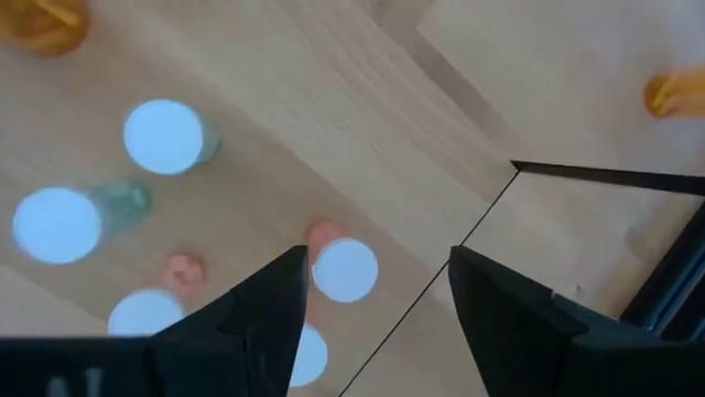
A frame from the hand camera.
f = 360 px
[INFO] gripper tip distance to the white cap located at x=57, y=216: 11 centimeters
